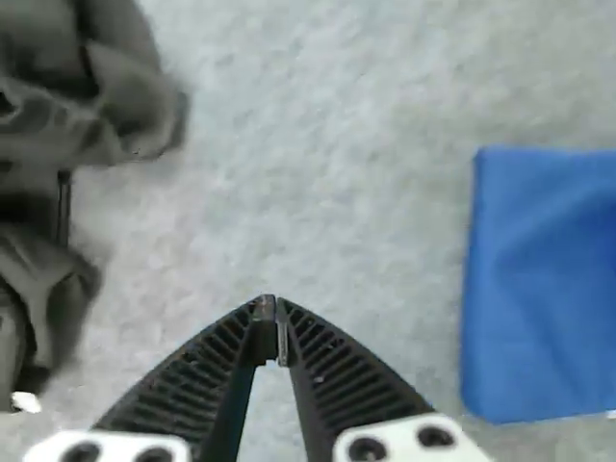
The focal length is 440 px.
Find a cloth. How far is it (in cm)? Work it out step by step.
Pixel: (540, 315)
Edges: (538, 149), (538, 419)
Span in the image = 419 - 149 = 270 px
Physical span ~ 14.2 cm
Depth = focal length * physical span / span in the image = 440 * 14.2 / 270 = 23.1 cm
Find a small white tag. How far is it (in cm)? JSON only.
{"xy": [26, 401], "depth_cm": 21.7}
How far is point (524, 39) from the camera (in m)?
0.210
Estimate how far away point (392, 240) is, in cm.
22.9
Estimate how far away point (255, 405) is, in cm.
24.9
